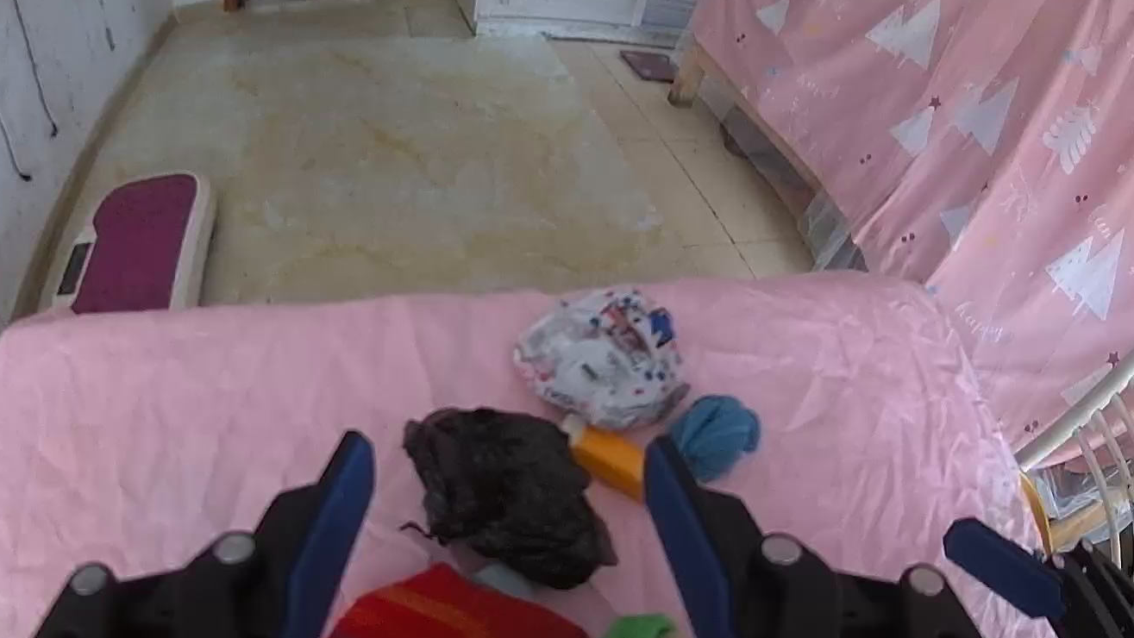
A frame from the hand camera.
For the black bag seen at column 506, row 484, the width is 5.1 centimeters.
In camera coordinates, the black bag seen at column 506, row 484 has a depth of 14.7 centimeters.
